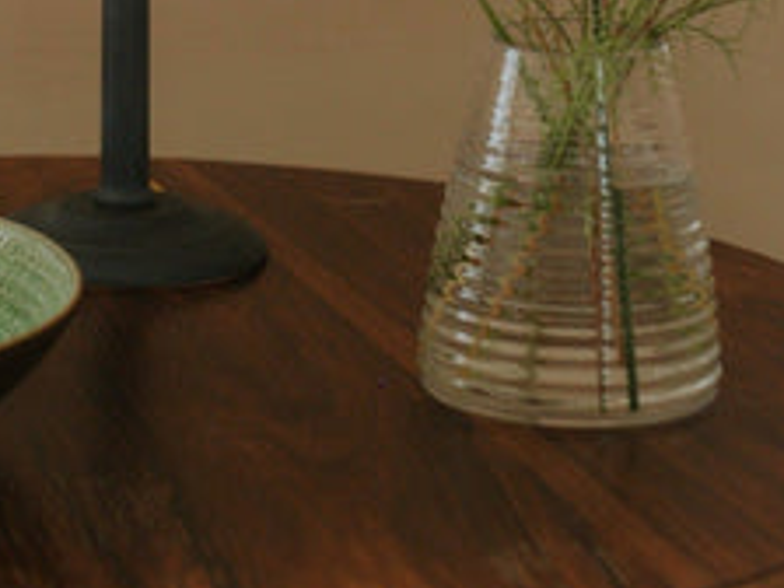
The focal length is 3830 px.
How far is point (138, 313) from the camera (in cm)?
152.1
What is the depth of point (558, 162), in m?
1.37
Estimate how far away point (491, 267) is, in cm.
137.8
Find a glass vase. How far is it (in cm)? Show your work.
Location: (572, 250)
Opposite edges: (565, 425), (582, 54)
Size in pixels = sqrt((582 - 565)**2 + (425 - 54)**2) = 371 px
True size ~ 13.3 cm
Depth = focal length * true size / size in pixels = 3830 * 13.3 / 371 = 137.3 cm
